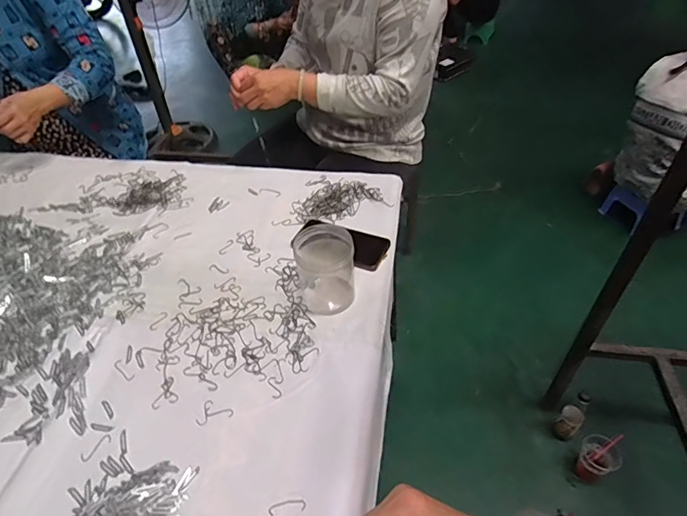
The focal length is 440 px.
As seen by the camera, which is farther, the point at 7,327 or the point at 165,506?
the point at 7,327

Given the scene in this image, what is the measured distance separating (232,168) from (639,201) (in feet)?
5.283

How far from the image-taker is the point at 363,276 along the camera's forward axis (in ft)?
2.424

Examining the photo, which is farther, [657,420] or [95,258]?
[657,420]

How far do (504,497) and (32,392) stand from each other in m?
1.145

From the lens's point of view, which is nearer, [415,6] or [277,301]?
[277,301]

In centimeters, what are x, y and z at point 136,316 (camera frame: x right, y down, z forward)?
(-33.4, 9.3, 70.5)

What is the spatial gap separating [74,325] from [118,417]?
0.199 metres

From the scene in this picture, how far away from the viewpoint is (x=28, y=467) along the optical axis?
543 mm

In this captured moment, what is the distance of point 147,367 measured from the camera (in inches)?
25.10

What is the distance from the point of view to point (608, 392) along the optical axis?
51.81 inches

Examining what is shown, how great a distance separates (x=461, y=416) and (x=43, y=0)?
5.021 feet

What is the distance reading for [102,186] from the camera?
0.974m

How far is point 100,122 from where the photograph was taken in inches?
50.14

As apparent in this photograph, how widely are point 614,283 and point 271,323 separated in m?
0.880

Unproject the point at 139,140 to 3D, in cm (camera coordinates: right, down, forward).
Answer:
(-64.3, -37.0, 138.1)

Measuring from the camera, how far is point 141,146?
1389mm

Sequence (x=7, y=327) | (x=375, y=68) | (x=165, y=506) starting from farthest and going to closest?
1. (x=375, y=68)
2. (x=7, y=327)
3. (x=165, y=506)

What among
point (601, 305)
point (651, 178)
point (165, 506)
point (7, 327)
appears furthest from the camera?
point (651, 178)

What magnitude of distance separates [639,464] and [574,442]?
0.152 m

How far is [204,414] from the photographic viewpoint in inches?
22.85

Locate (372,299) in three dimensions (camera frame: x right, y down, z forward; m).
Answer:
(0.047, 0.067, 0.713)

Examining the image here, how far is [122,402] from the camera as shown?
60.0 cm
